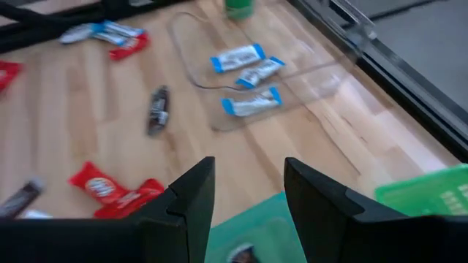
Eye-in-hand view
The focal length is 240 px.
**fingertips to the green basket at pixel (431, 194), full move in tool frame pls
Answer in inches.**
right by 9; down by 4; forward by 5

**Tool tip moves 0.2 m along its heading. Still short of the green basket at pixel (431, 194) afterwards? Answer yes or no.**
no

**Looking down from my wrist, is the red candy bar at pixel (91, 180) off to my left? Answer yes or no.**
yes

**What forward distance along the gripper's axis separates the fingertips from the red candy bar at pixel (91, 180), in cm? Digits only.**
17

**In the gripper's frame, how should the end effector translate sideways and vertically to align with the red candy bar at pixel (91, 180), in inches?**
left by 8; down by 4

